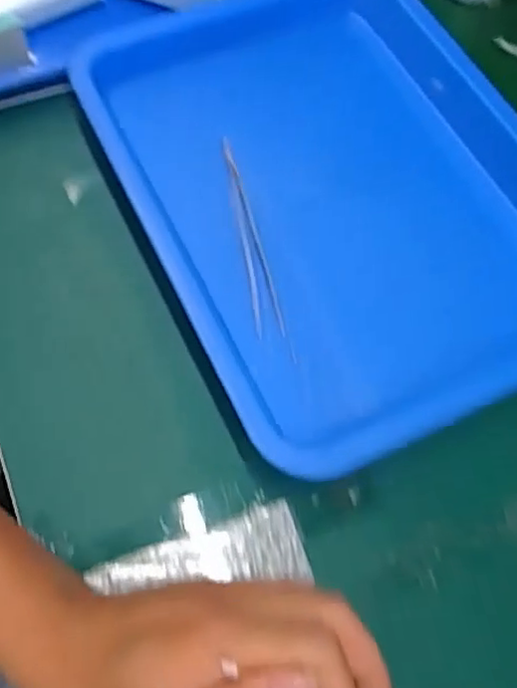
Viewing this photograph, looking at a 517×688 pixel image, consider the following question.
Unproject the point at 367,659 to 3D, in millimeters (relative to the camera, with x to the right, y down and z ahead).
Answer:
(43, 130, 283)

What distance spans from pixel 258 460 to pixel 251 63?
0.987ft

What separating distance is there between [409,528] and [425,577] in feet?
0.09

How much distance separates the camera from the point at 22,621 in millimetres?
278

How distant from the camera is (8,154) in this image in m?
0.42

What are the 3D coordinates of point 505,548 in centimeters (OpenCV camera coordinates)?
(13.1, 10.9, 37.3)

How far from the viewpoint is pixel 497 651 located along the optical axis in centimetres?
36.3

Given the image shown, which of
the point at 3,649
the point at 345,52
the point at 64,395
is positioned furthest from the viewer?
the point at 345,52

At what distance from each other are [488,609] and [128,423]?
21.9 centimetres

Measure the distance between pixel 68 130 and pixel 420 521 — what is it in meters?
0.33

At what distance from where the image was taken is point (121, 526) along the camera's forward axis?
34.8 cm

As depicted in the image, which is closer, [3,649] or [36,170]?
[3,649]

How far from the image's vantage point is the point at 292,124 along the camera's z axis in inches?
19.66

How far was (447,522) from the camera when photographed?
0.37 metres

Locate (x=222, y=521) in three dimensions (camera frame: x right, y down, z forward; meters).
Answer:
(-0.021, 0.095, 0.355)

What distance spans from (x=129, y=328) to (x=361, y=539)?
0.18 meters

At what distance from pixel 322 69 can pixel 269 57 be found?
41mm

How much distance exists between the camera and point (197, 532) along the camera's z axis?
0.35m

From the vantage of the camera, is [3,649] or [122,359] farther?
[122,359]

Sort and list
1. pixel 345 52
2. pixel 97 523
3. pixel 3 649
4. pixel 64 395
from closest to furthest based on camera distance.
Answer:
pixel 3 649
pixel 97 523
pixel 64 395
pixel 345 52

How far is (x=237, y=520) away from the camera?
1.165 ft

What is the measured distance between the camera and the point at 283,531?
1.164 ft

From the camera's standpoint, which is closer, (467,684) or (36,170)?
(467,684)
